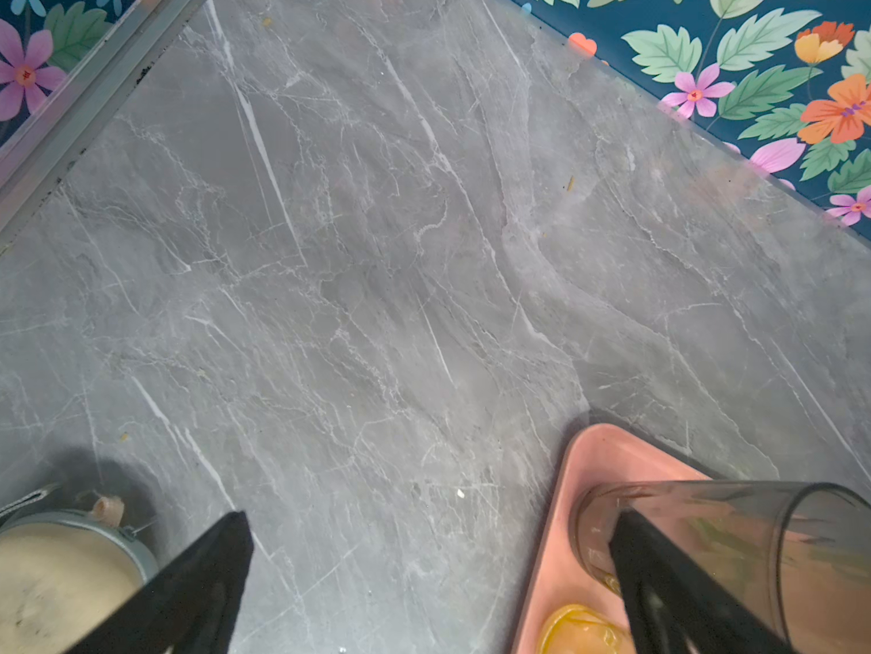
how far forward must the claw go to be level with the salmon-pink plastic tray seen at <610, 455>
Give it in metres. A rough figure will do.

I'd say 0.15 metres.

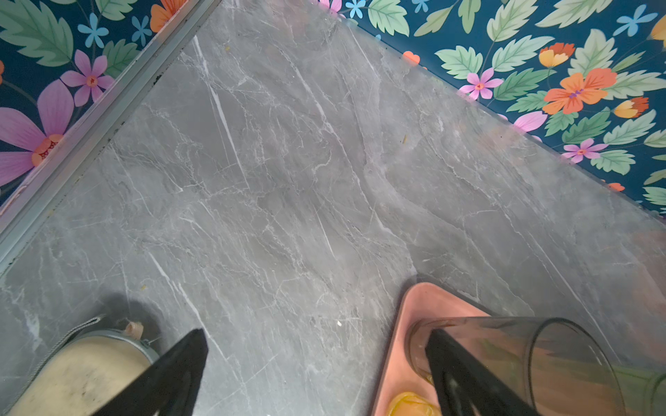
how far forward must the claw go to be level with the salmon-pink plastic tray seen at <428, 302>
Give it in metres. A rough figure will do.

I'd say 0.14 metres.

